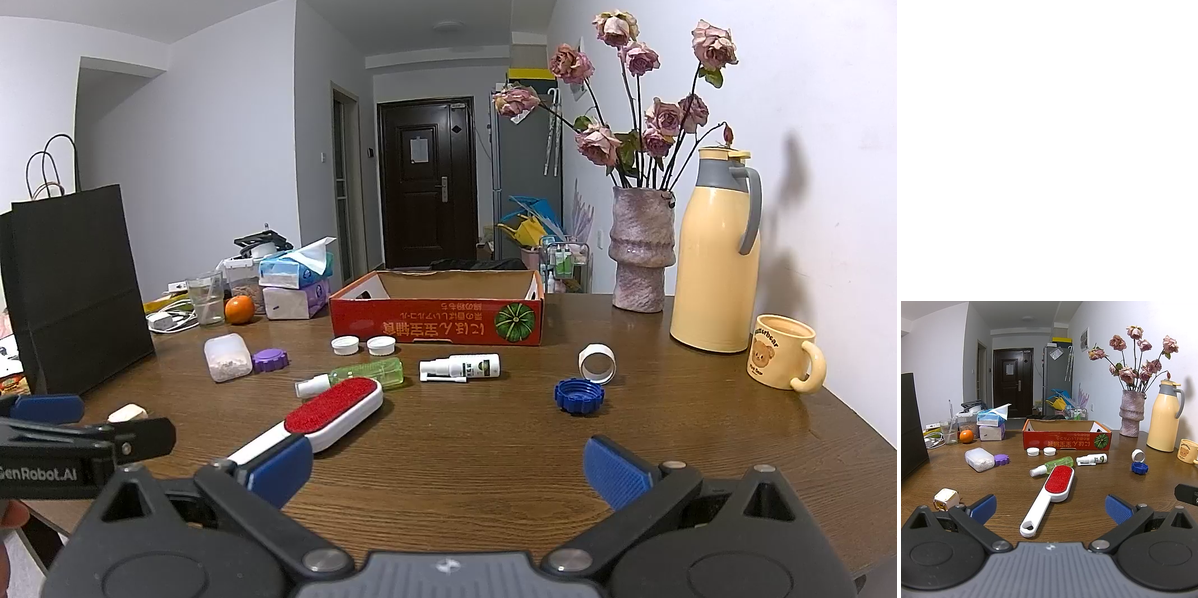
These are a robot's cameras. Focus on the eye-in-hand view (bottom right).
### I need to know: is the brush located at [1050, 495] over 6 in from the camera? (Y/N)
Y

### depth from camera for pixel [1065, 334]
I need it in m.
about 3.297 m

